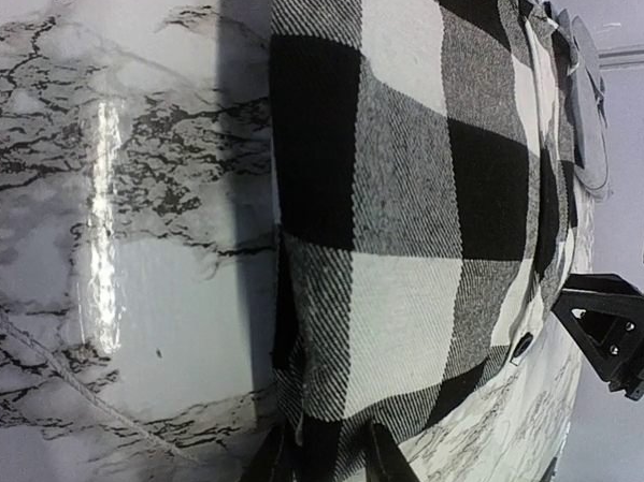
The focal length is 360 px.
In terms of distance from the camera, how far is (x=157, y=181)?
0.071 metres

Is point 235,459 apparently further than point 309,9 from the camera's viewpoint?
Yes

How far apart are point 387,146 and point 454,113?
3.0 centimetres

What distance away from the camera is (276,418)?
9.3 cm

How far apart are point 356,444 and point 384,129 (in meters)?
0.080

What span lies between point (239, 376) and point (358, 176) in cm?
5.6

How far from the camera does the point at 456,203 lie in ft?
0.304

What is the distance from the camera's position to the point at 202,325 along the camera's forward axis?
0.260 ft

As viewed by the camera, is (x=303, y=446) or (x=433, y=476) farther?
(x=433, y=476)

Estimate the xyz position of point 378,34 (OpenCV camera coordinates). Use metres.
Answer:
(0.013, -0.047, 0.073)

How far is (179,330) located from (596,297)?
259mm

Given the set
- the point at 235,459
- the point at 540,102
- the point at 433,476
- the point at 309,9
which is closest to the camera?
the point at 309,9

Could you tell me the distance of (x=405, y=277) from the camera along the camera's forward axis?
0.280 ft

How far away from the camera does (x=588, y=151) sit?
1.004 feet

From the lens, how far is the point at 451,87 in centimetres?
9.1

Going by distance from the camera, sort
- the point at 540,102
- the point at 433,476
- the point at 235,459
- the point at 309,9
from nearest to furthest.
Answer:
the point at 309,9 → the point at 235,459 → the point at 540,102 → the point at 433,476

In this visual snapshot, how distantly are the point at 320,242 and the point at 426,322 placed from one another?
40mm

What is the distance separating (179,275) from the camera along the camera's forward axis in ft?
0.248

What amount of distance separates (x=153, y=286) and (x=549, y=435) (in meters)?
0.535

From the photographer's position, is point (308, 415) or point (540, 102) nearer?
point (308, 415)

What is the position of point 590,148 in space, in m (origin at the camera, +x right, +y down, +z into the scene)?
(0.292, -0.103, 0.313)

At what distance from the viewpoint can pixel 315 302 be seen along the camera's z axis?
7.4 cm

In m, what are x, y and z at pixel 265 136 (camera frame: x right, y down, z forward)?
(-0.014, -0.026, 0.089)
